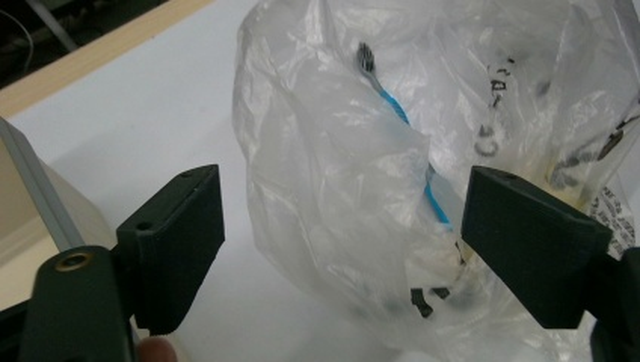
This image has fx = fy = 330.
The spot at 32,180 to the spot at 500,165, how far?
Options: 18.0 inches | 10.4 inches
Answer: 10.4 inches
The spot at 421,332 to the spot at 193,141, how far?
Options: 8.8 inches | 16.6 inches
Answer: 8.8 inches
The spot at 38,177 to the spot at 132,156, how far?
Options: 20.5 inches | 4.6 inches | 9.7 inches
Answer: 4.6 inches
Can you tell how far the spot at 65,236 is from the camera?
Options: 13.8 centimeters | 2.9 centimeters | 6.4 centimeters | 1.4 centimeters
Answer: 13.8 centimeters
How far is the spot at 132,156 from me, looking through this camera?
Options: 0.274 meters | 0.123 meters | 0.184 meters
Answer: 0.274 meters
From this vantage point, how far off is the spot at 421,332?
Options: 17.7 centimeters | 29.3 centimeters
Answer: 17.7 centimeters
